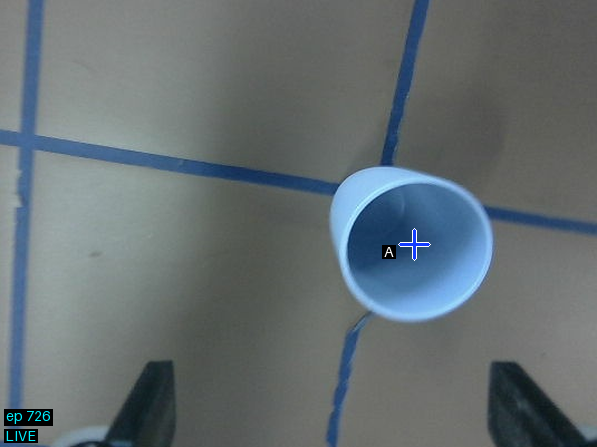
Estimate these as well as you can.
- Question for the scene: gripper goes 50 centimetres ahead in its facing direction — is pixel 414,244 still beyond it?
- no
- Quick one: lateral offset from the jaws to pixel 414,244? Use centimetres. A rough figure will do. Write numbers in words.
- eight centimetres to the right
